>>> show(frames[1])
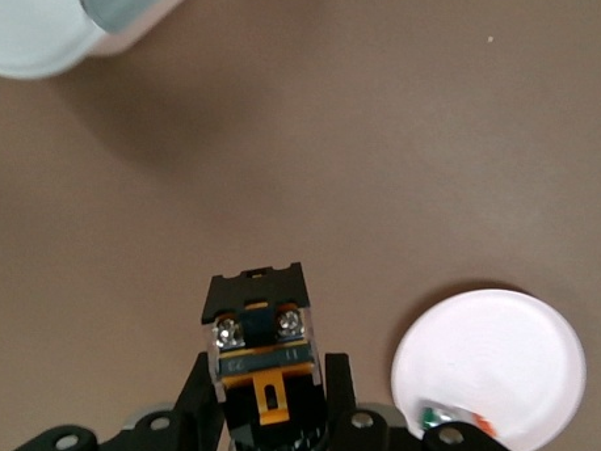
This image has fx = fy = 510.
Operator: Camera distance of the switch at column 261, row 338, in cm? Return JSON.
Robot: {"estimate_cm": 13.3}
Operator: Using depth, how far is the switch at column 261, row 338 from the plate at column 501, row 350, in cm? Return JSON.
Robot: {"estimate_cm": 44.7}
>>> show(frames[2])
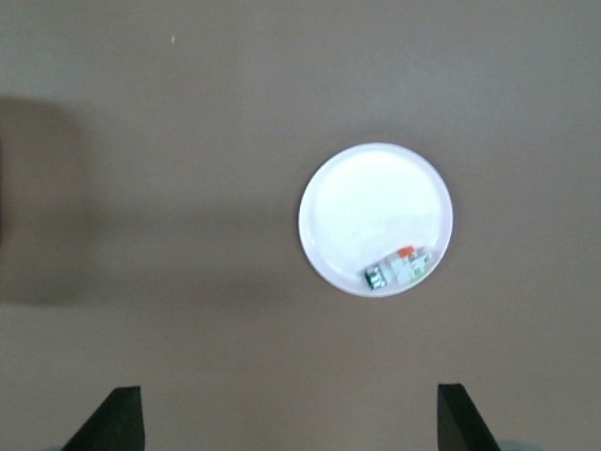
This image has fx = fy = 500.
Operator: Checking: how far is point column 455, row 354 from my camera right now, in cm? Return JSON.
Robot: {"estimate_cm": 63.8}
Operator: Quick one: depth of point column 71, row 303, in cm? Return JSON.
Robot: {"estimate_cm": 65.3}
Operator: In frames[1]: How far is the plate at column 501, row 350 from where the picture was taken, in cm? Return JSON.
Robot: {"estimate_cm": 51.4}
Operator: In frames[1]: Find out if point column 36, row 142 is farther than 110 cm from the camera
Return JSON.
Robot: {"estimate": false}
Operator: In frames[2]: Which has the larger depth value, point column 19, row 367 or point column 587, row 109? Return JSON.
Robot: {"estimate": "point column 19, row 367"}
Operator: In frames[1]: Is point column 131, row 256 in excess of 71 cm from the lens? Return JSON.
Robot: {"estimate": false}
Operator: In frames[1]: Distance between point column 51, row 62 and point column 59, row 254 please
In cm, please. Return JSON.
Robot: {"estimate_cm": 24.6}
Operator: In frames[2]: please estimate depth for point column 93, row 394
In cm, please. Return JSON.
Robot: {"estimate_cm": 67.1}
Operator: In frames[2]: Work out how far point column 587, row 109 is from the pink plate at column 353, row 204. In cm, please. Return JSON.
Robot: {"estimate_cm": 30.5}
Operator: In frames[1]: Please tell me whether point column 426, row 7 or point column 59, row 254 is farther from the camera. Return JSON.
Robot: {"estimate": "point column 59, row 254"}
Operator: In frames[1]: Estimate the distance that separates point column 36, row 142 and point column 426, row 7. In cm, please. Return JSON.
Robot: {"estimate_cm": 39.5}
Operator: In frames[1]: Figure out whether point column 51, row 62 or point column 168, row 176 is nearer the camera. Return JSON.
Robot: {"estimate": "point column 51, row 62"}
